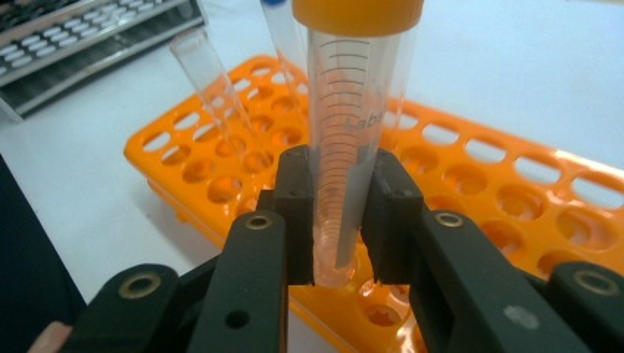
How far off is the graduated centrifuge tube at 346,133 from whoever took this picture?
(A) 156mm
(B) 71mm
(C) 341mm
(B)
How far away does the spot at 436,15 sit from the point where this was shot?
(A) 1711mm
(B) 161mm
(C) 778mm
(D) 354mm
(D)
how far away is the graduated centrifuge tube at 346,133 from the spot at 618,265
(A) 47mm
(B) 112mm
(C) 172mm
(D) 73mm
(B)
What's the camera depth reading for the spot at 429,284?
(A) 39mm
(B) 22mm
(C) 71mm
(C)
